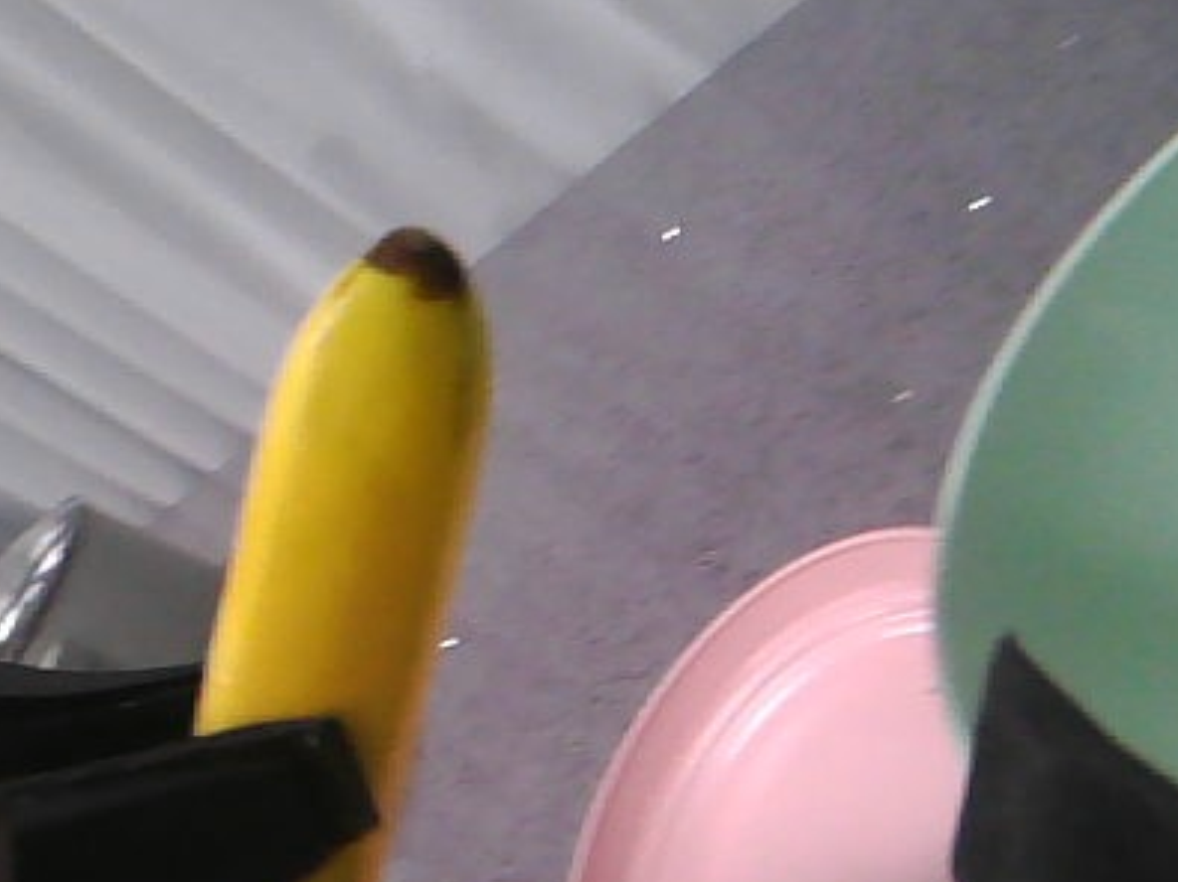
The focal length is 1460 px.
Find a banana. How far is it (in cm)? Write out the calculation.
Pixel: (344, 567)
Edge pixels: (208, 680), (417, 729)
Size in the image = sqrt((417 - 208)^2 + (729 - 680)^2) = 215 px
Real size ≈ 3.7 cm
Distance from the camera = focal length * real size / size in the image = 1460 * 3.7 / 215 = 25.1 cm
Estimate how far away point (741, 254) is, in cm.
69.2
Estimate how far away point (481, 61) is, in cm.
89.3
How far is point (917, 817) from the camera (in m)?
0.396
